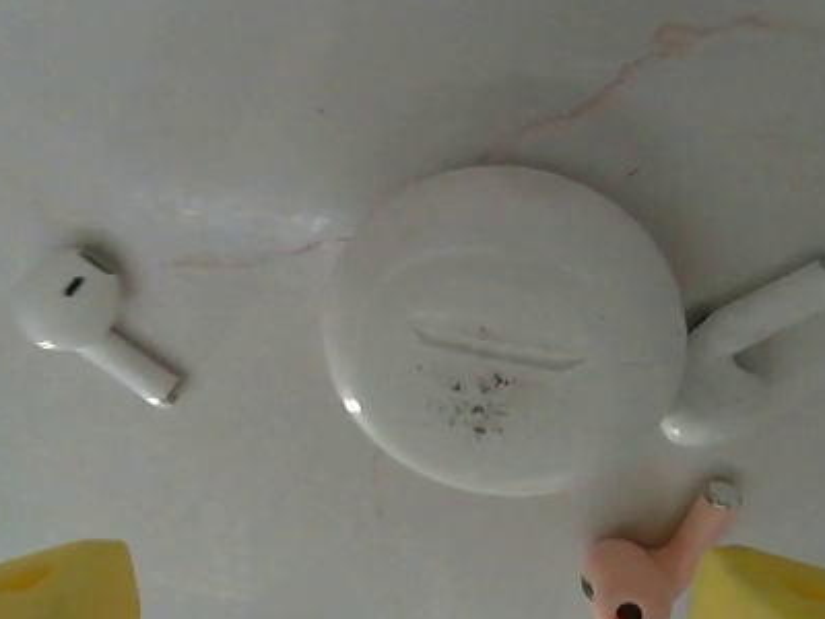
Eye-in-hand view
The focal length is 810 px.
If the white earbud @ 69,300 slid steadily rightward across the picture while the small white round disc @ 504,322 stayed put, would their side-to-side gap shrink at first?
Yes.
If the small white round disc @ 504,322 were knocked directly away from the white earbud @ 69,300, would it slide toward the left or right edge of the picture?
Right.
